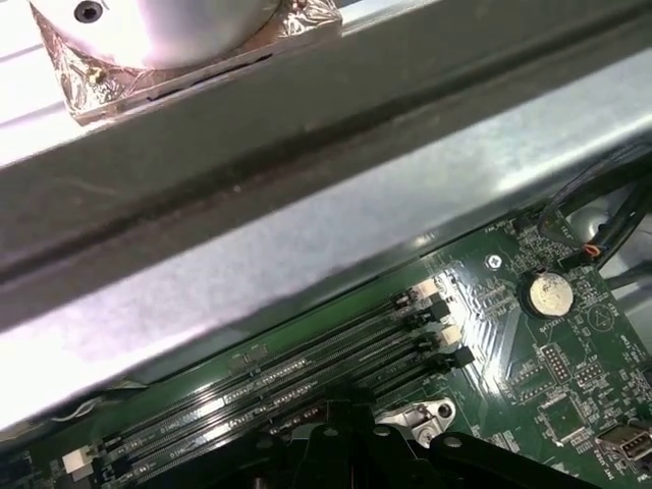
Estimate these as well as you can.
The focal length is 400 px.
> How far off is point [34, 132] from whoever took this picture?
approximately 8.7 inches
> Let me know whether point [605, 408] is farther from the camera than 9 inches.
no
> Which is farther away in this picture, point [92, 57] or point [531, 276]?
point [92, 57]
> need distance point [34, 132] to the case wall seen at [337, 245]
approximately 10.2 inches
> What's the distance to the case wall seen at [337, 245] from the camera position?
approximately 1.3 inches
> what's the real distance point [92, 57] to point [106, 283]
approximately 9.7 inches
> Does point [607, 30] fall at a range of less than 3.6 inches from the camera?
yes
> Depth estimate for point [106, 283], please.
approximately 1.2 inches
